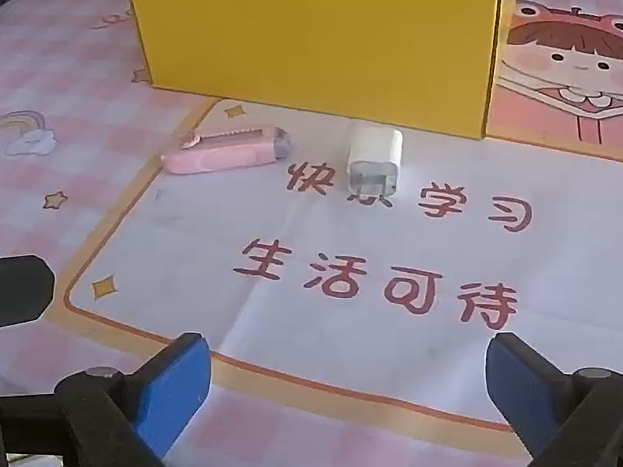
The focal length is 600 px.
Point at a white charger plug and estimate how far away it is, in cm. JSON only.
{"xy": [375, 161], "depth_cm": 30.6}
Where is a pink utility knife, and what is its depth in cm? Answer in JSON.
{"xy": [228, 152], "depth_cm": 33.5}
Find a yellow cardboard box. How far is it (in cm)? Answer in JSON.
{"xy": [317, 20], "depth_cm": 33.3}
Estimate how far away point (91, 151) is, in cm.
36.3
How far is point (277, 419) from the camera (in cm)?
22.8
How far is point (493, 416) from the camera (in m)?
0.224
